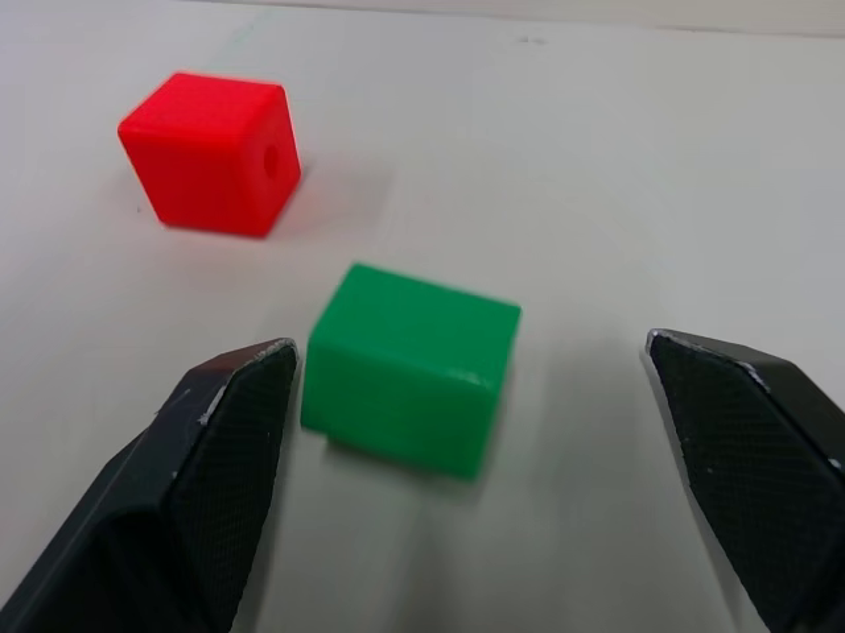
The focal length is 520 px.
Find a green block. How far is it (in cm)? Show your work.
Pixel: (411, 383)
Edges: (308, 344), (501, 396)
Size in the image = √((501 - 308)² + (396 - 344)²) = 200 px
Actual size ≈ 3.2 cm
Distance from the camera = focal length · actual size / size in the image = 520 · 3.2 / 200 = 8.3 cm
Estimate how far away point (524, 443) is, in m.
0.096
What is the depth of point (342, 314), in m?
0.086
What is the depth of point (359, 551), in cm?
8.4
